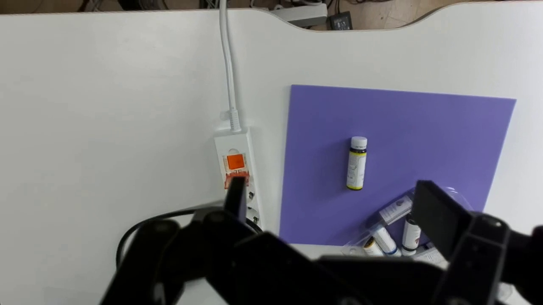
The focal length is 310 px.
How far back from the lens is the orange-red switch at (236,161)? 430 mm
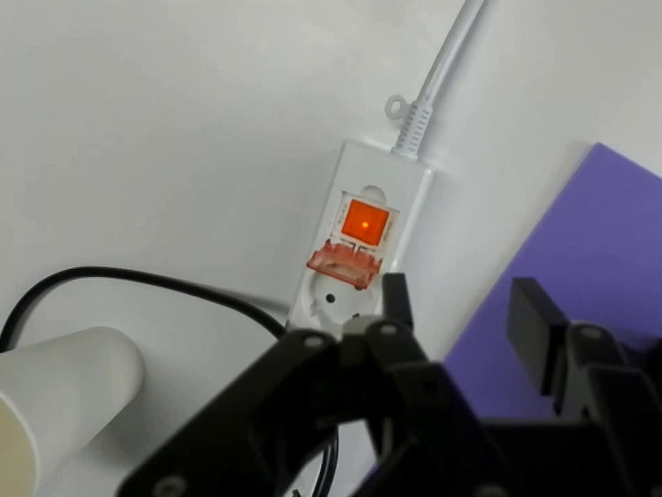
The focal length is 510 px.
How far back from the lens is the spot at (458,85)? 285 mm
